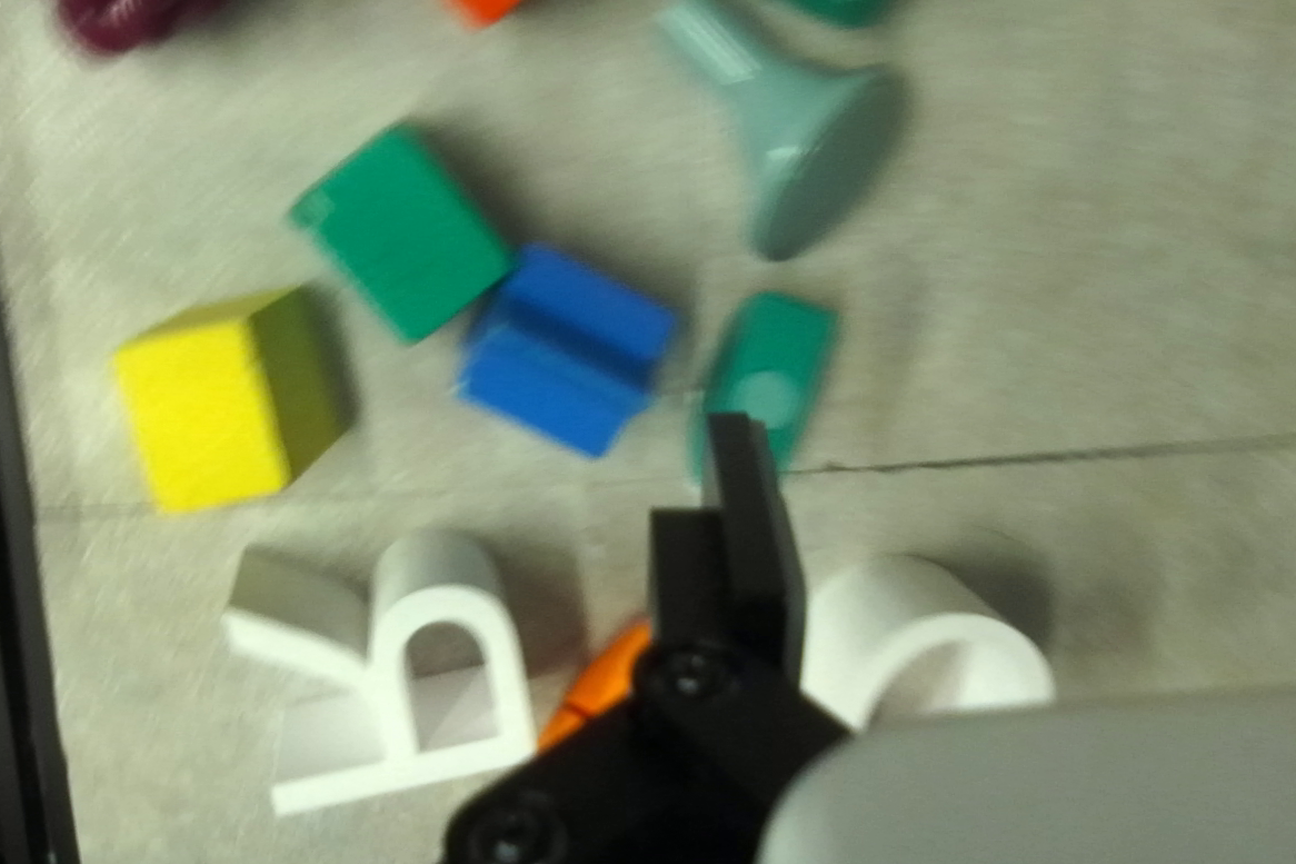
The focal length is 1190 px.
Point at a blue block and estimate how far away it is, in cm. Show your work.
Location: (567, 345)
Endpoints: (484, 312), (650, 395)
Size in pixels = √((650 − 484)² + (395 − 312)²) = 186 px
True size ≈ 4.3 cm
Distance from the camera = focal length × true size / size in pixels = 1190 × 4.3 / 186 = 27.5 cm
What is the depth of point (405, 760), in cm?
28.7
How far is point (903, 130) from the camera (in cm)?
31.3
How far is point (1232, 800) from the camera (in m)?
0.074
